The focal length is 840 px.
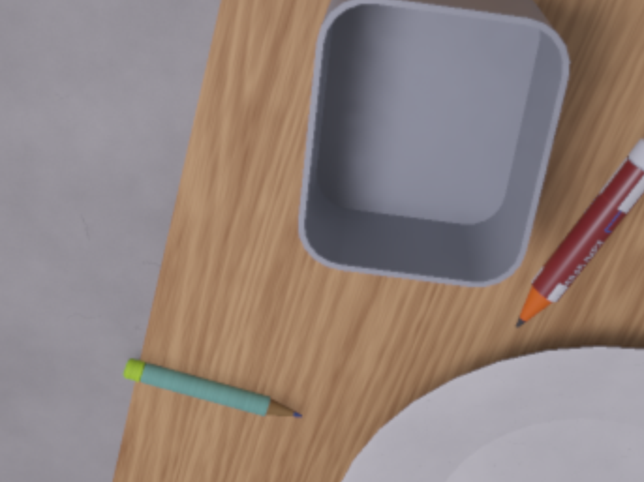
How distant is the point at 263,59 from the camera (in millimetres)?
357

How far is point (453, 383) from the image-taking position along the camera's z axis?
39.8 cm

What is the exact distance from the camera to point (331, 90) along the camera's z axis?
35.8 centimetres

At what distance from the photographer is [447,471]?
0.446m

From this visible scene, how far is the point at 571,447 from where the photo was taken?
0.433m

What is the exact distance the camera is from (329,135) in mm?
367

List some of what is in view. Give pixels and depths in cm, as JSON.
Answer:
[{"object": "plate", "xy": [562, 473], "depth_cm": 44.2}, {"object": "bin", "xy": [429, 128], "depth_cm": 36.2}, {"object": "pen", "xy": [205, 389], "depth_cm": 42.8}, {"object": "marker", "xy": [596, 225], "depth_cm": 36.3}]
